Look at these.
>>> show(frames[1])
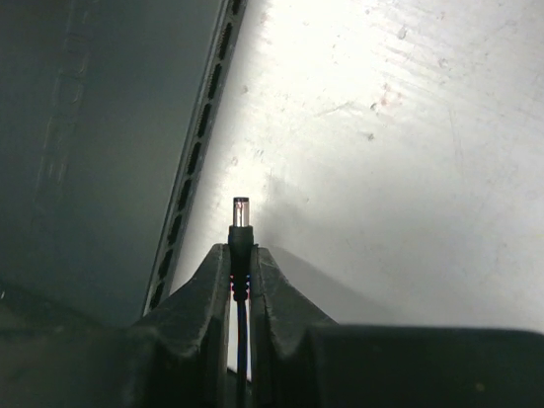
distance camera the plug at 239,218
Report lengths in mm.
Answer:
142
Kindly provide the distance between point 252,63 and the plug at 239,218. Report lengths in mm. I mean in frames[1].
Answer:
62
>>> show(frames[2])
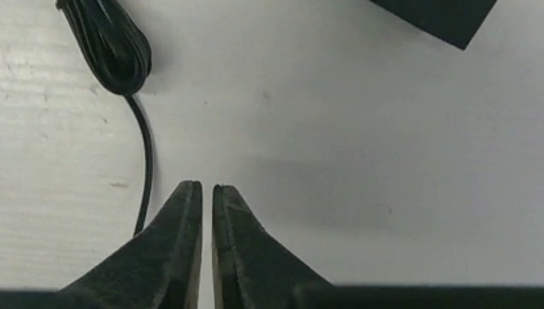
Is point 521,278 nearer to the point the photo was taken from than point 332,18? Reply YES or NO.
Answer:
NO
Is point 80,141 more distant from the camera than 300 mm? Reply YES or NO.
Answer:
NO
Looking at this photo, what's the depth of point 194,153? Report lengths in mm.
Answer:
191
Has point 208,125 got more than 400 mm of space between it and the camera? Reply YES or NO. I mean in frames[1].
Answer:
NO
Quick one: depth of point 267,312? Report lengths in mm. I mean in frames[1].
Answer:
87
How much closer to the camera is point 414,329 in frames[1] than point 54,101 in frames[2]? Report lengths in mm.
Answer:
146
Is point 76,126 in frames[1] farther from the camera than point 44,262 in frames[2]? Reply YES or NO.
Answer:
NO
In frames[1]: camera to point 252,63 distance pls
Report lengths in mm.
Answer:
163
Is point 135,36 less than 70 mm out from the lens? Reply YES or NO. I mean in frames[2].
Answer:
NO
